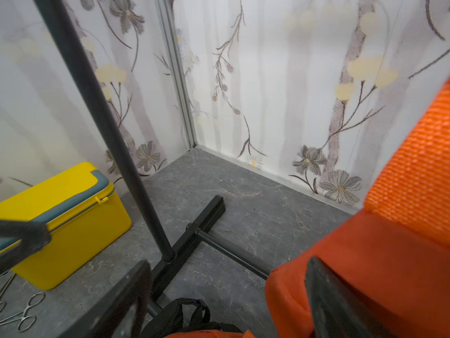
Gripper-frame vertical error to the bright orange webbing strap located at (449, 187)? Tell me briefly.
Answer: Estimate: 50 millimeters up.
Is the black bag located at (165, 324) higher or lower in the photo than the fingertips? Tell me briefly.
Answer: The black bag located at (165, 324) is lower in the photo.
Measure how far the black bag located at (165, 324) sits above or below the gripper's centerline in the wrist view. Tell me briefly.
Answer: 254 millimeters down.
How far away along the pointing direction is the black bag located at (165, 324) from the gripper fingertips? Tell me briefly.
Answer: The black bag located at (165, 324): 97 millimeters.
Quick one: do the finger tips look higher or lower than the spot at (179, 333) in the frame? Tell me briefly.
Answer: The finger tips are higher in the frame.
